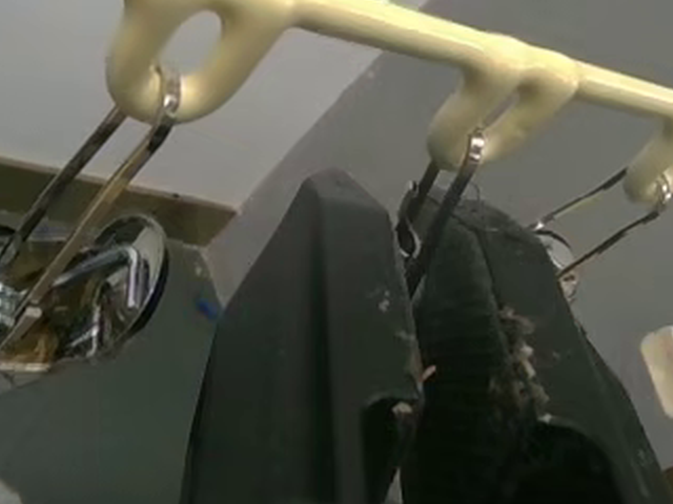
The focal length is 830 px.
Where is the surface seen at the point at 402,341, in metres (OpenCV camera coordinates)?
(0.005, 0.007, 0.067)

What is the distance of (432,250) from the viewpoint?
0.086 m

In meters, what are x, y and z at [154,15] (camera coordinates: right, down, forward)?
(-0.018, -0.023, 0.078)

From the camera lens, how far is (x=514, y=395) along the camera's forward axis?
0.219 feet

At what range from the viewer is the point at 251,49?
0.281 ft

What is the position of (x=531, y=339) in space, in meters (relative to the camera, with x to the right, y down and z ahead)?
(0.016, 0.007, 0.071)

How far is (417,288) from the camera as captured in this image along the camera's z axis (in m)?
0.084

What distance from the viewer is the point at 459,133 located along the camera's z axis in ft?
0.322

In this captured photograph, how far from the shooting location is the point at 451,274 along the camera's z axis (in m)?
0.081

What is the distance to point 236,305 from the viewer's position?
0.277 ft

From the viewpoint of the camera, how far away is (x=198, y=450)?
0.074 metres

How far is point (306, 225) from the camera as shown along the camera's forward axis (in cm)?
8.2
